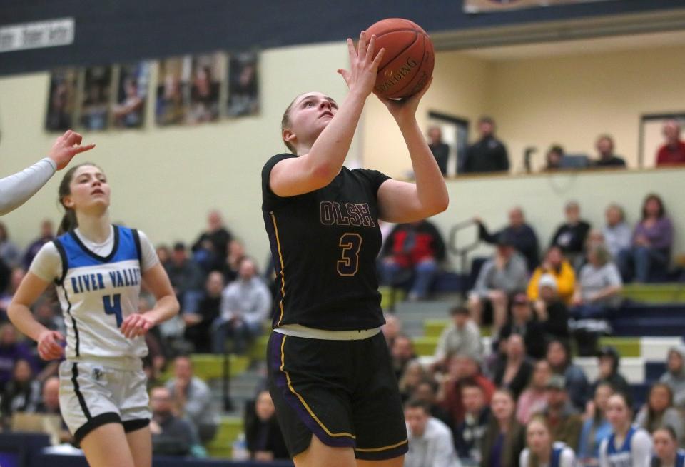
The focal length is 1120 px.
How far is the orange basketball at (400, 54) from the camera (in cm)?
417.2
